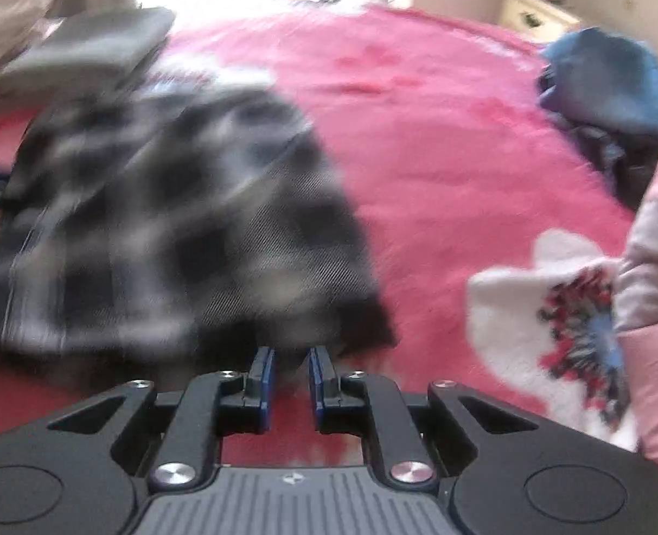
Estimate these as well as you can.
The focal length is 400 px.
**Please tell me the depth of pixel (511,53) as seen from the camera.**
Around 64.0 centimetres

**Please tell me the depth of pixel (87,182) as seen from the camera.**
Around 22.9 centimetres

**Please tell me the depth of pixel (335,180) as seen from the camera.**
Around 23.3 centimetres

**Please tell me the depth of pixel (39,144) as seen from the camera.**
Around 25.2 centimetres

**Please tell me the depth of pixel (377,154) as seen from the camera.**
Around 32.8 centimetres

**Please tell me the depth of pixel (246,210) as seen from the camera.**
Around 21.3 centimetres

